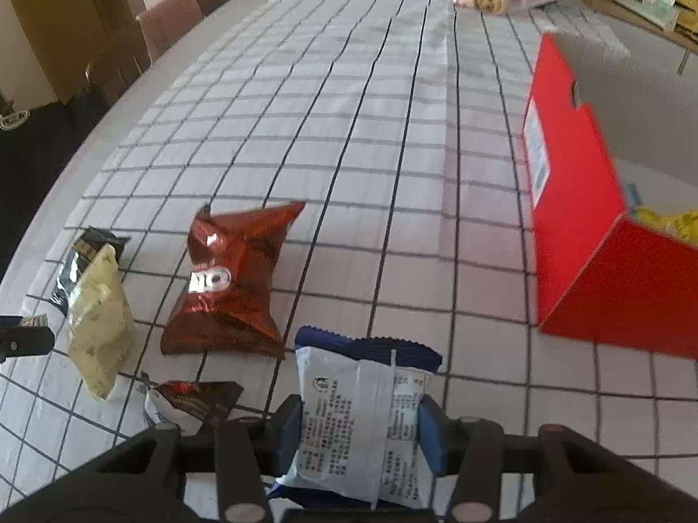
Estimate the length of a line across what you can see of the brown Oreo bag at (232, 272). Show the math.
True span ≈ 7.7 cm
Opposite edges: (222, 349), (241, 212)
Apparent span = √((241 − 222)² + (349 − 212)²) = 138 px
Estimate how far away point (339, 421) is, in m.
0.137
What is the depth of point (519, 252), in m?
0.243
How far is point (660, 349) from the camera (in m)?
0.196
